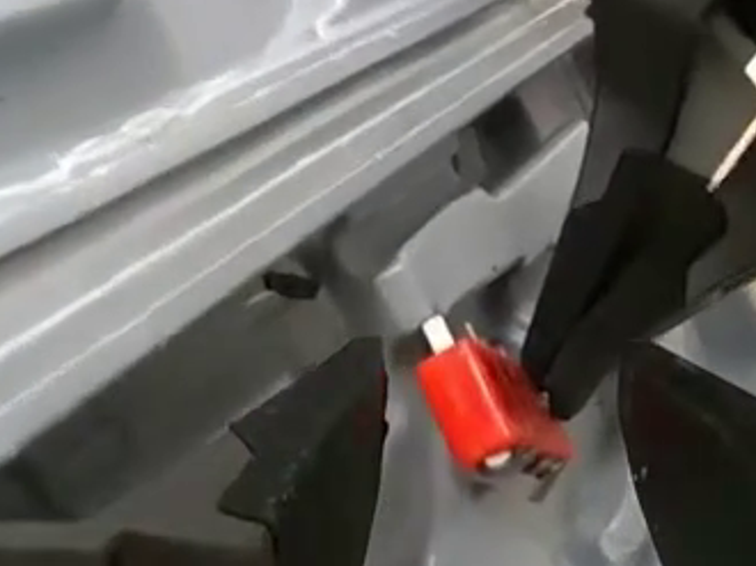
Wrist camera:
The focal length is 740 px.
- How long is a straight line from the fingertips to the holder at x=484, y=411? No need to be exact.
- 2 centimeters
